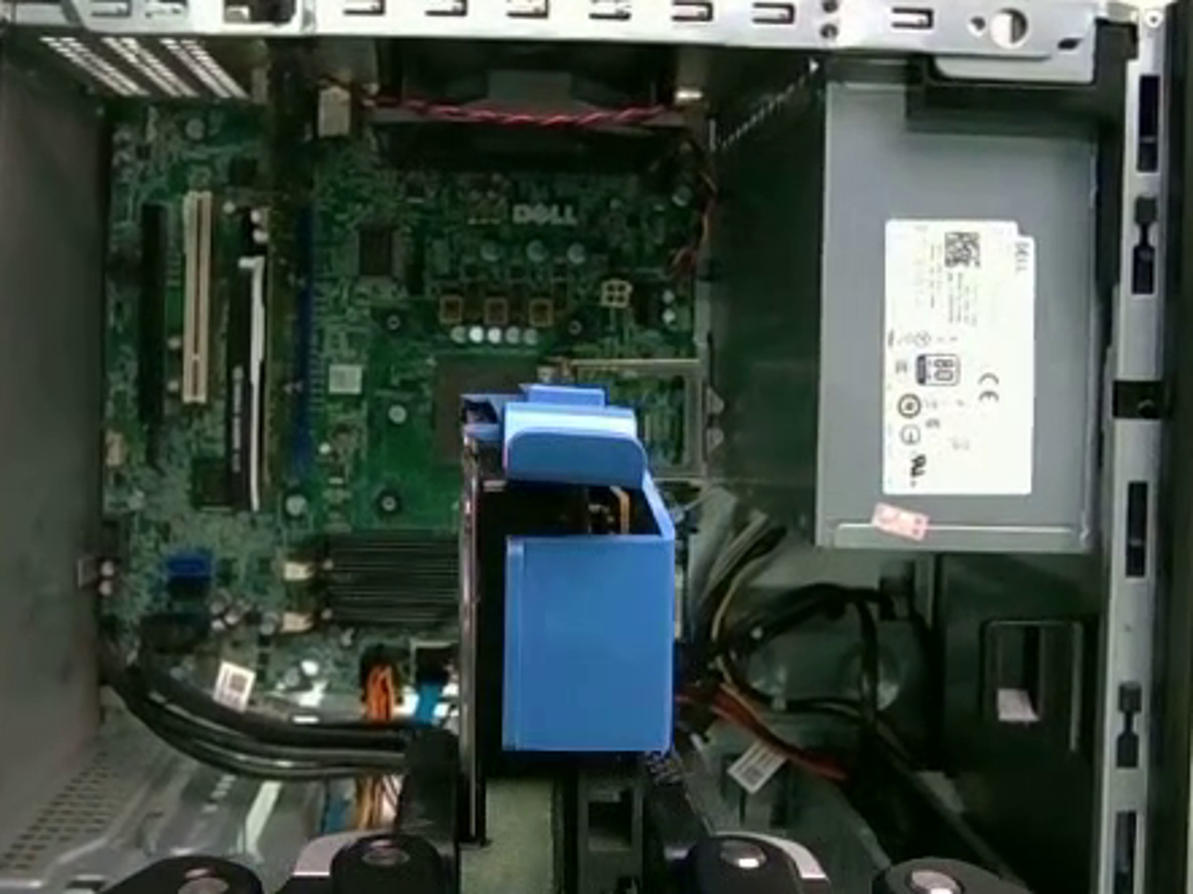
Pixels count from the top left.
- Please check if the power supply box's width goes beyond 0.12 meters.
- No
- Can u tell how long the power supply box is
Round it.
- 0.12 meters
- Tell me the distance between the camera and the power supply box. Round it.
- 0.30 meters
